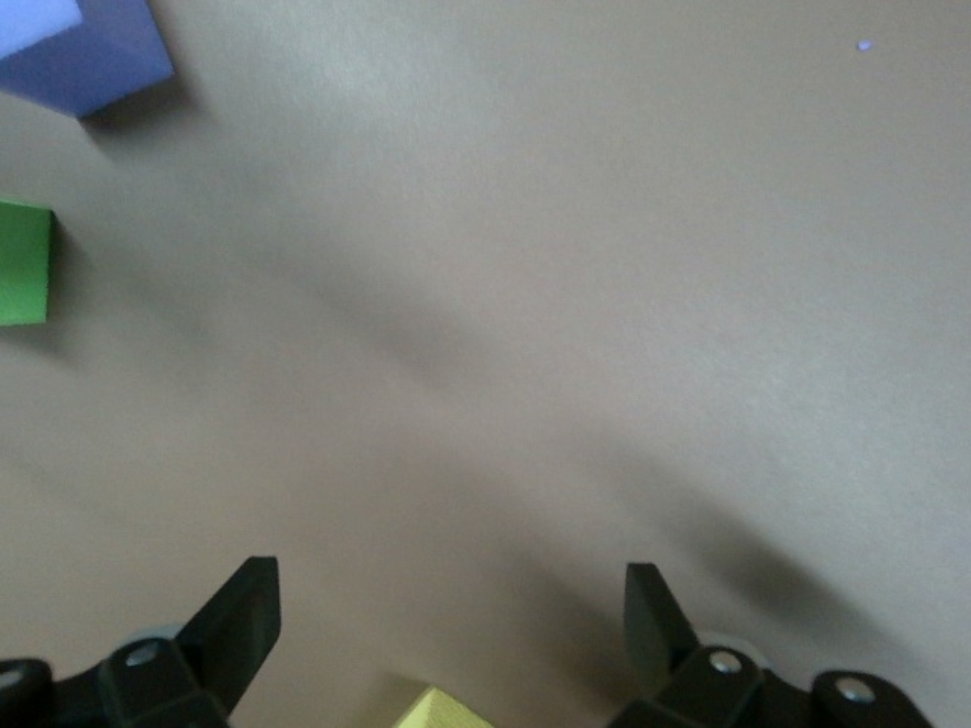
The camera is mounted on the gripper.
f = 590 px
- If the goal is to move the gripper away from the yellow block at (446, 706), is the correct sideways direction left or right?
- right
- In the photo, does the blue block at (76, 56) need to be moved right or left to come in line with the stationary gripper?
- right
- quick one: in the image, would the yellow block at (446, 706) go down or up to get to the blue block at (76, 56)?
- up
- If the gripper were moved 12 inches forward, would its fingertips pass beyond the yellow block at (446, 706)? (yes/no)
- yes
